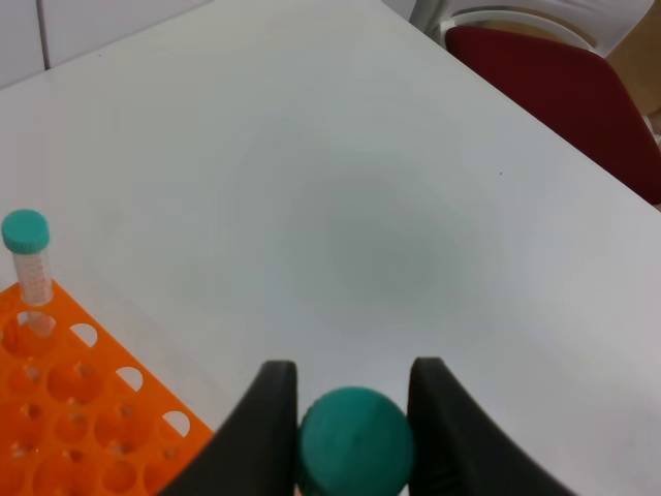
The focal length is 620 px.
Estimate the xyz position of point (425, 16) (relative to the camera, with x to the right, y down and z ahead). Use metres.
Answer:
(0.166, -0.444, 1.192)

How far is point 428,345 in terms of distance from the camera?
45.5 centimetres

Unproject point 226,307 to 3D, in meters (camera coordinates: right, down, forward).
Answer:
(-0.075, 0.038, 0.425)

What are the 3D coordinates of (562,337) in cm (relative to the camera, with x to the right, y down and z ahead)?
(17.7, 6.7, 49.6)

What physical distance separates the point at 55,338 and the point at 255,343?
0.126 metres

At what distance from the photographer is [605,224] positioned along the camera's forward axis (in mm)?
588

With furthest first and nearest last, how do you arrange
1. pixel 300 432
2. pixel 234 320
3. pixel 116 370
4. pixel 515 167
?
1. pixel 515 167
2. pixel 234 320
3. pixel 116 370
4. pixel 300 432

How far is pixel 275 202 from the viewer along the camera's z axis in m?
0.488

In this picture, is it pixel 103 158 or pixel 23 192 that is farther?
pixel 103 158

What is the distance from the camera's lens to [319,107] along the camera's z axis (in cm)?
56.4

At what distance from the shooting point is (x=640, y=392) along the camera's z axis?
488 mm

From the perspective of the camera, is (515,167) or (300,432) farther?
(515,167)

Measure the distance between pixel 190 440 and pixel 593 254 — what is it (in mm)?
394

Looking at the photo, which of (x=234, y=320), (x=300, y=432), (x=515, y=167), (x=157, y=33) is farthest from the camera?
(x=515, y=167)

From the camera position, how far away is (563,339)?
1.624 feet

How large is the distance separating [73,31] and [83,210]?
0.151 metres

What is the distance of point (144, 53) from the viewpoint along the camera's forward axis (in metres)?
0.537

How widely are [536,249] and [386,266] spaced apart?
5.75 inches

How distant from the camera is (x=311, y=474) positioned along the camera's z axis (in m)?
0.102

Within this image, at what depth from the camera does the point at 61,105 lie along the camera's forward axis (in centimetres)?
47.9

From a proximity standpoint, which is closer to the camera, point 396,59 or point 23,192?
point 23,192

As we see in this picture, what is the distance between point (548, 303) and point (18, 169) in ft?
1.349

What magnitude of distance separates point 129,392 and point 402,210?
27.2cm
